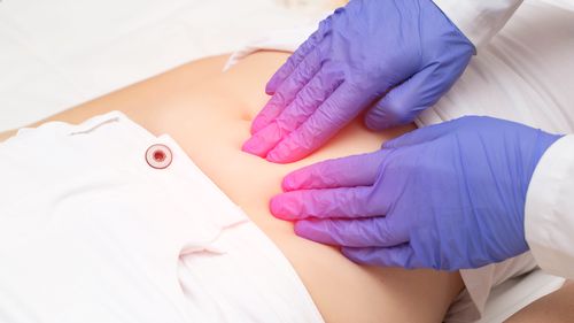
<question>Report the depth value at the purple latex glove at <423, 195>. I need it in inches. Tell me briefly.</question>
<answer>The camera is separated from the purple latex glove at <423, 195> by 24.7 inches.</answer>
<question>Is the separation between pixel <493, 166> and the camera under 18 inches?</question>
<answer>no</answer>
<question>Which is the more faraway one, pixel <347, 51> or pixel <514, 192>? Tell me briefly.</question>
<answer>Given pixel <347, 51> and pixel <514, 192>, the farther one from the lens is pixel <347, 51>.</answer>
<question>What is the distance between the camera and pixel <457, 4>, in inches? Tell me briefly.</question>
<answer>Pixel <457, 4> is at a depth of 27.8 inches.</answer>
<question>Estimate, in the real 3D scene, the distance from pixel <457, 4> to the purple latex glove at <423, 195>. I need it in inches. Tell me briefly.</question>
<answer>A string stretched from pixel <457, 4> to the purple latex glove at <423, 195> would measure 6.7 inches.</answer>
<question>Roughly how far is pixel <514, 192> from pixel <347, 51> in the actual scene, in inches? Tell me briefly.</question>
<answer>In the real scene, pixel <514, 192> and pixel <347, 51> are separated by 7.2 inches, point to point.</answer>
